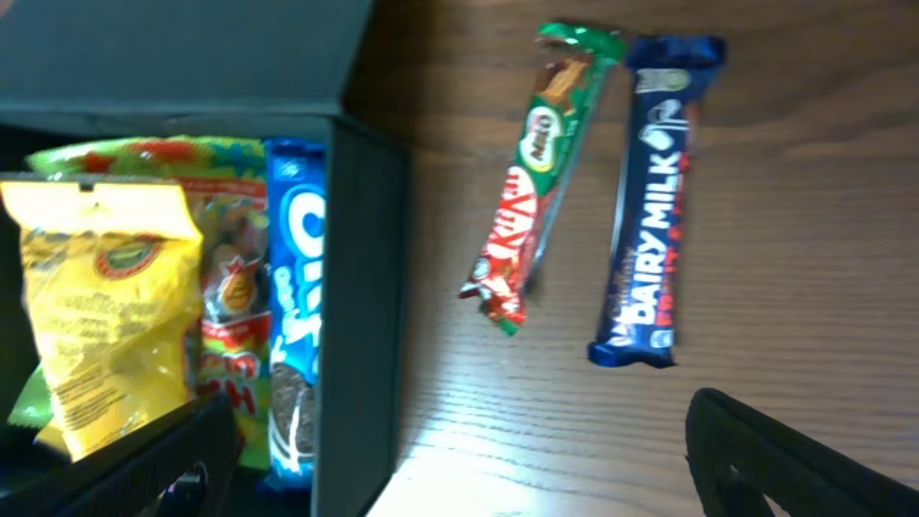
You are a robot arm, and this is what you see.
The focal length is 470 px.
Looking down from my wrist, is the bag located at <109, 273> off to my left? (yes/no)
Yes

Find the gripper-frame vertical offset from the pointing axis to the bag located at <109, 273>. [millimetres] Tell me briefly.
Move the gripper 21 mm down.

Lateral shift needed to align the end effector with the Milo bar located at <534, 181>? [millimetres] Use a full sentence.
The left/right gap between the gripper fingers and the Milo bar located at <534, 181> measures 34 mm to the right.

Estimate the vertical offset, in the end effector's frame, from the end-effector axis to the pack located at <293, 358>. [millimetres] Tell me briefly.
You'd move 67 mm down.

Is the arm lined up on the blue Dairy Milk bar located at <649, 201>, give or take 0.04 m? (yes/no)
No

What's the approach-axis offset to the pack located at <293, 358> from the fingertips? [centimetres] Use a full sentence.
The forward distance from the fingertips along the tool axis to the pack located at <293, 358> is 11.1 cm.

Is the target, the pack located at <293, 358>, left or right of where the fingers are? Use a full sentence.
Horizontally, the pack located at <293, 358> is offset from the gripper to the left.

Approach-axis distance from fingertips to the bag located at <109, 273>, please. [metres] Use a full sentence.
To be level with the bag located at <109, 273>, the gripper must still advance 0.111 m.

